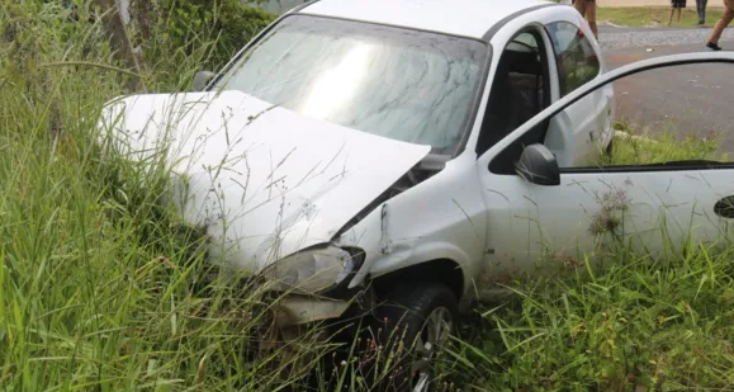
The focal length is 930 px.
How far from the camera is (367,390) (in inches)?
144

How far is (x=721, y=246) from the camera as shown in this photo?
4.69m

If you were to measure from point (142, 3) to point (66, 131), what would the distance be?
469 cm

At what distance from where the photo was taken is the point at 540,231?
4.37m

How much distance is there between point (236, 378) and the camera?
10.1 ft

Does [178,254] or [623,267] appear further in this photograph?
[623,267]

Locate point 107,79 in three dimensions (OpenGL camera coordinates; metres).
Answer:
(-1.25, 0.56, -4.48)

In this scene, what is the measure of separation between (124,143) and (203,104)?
78cm

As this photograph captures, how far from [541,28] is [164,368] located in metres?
3.45

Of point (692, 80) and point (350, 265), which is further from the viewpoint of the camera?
point (692, 80)

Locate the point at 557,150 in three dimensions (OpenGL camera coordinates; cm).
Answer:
(102, 24, -494)

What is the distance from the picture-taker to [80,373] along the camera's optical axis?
7.98 feet

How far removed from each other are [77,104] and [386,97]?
64.7 inches

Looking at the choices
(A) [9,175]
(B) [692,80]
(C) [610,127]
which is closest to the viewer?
(A) [9,175]

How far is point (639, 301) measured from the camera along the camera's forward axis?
14.7ft

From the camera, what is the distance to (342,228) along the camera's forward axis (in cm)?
362

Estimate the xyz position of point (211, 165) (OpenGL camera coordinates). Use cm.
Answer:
(-66, 13, -394)

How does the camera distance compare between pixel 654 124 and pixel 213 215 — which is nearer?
pixel 213 215

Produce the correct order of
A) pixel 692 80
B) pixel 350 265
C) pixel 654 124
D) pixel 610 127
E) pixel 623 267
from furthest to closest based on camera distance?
pixel 692 80
pixel 654 124
pixel 610 127
pixel 623 267
pixel 350 265

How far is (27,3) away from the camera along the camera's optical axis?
176 inches

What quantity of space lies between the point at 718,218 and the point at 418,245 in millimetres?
1770

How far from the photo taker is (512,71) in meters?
5.03

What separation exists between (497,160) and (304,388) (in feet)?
4.72
